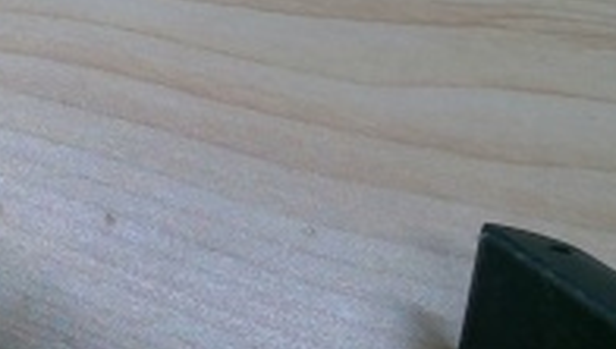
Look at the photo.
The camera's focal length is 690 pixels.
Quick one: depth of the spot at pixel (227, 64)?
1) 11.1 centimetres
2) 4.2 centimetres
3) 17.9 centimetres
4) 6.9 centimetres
3) 17.9 centimetres

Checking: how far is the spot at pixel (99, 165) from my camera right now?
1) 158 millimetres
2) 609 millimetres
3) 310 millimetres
1) 158 millimetres

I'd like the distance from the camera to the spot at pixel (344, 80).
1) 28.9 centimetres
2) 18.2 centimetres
2) 18.2 centimetres

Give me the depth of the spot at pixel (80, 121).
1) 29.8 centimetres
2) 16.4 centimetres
2) 16.4 centimetres

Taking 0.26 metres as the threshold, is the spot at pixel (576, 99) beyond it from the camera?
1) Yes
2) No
2) No

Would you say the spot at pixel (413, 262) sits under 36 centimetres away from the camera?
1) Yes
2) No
1) Yes

